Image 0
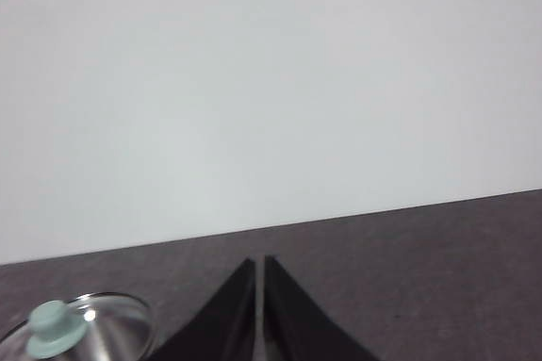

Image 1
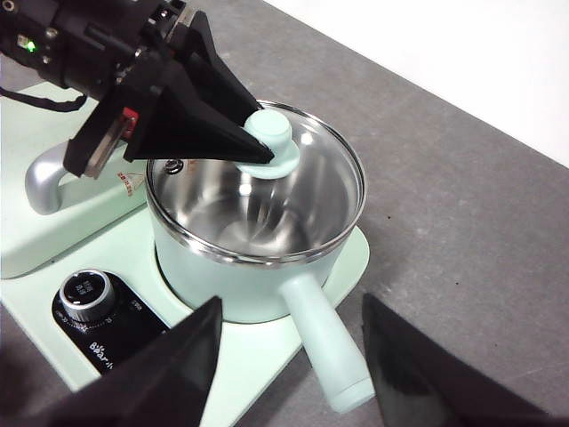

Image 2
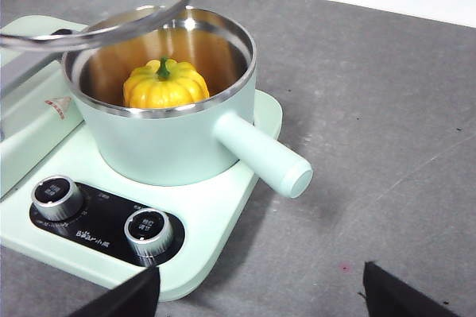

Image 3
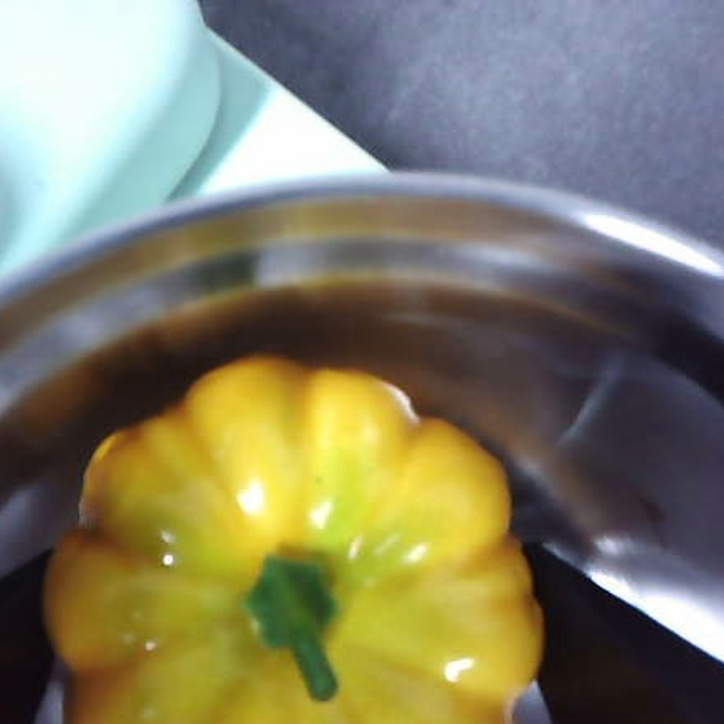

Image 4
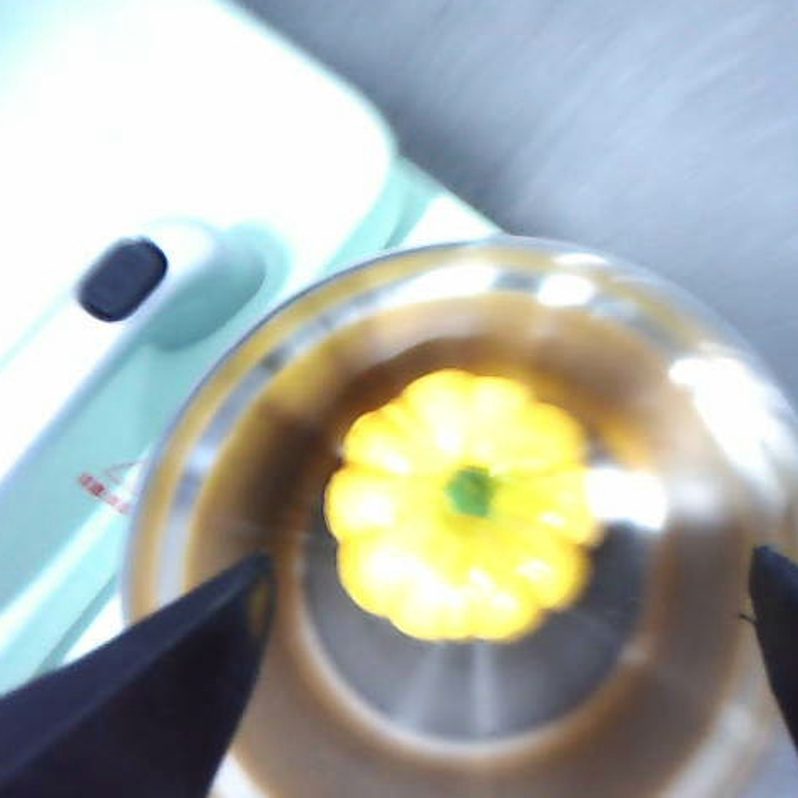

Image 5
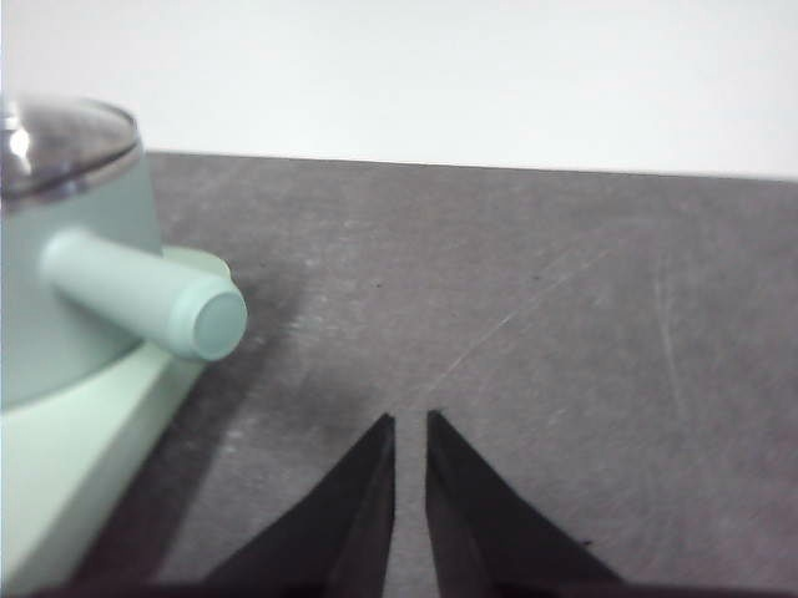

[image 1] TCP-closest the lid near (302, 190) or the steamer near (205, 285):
The steamer.
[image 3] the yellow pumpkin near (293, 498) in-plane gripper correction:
0.0 centimetres left, 2.5 centimetres up.
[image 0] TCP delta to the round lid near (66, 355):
15.7 centimetres left, 19.7 centimetres down, 16.8 centimetres forward.
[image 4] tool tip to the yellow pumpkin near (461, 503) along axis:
7.2 centimetres.
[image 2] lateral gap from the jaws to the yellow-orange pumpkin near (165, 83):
8.8 centimetres left.
